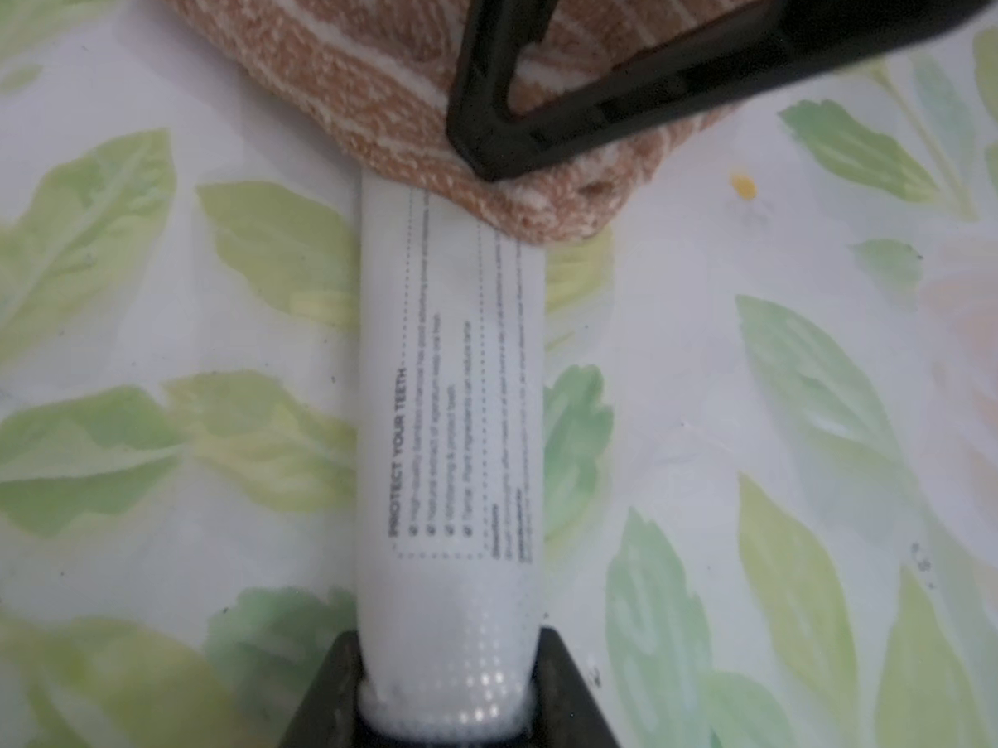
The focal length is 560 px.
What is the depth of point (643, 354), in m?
0.129
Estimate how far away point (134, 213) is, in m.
0.115
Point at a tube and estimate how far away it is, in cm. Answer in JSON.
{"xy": [449, 282], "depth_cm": 10.9}
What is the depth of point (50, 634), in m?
0.090
